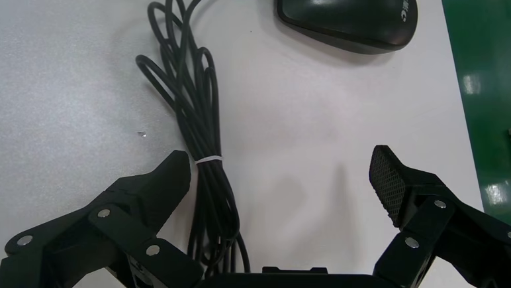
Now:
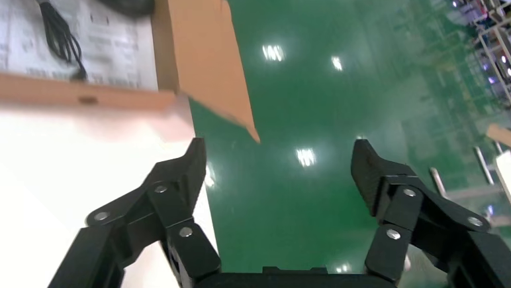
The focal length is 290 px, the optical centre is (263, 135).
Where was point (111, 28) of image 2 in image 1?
out of view
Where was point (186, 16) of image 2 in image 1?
out of view
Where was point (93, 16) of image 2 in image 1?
out of view
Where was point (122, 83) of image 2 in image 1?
out of view
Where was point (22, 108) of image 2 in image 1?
out of view
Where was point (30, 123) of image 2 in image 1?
out of view
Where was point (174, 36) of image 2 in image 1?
out of view
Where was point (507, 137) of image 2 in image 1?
out of view
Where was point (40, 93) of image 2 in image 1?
out of view
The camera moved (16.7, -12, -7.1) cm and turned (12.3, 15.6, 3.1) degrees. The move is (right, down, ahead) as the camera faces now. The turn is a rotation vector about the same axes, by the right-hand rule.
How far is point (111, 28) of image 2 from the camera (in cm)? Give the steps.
Match in image 1: out of view, so can't triangulate
Depth by eye ≈ 34.7 cm
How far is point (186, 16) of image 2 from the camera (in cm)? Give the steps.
Match in image 1: out of view, so can't triangulate
Depth by eye ≈ 38.2 cm
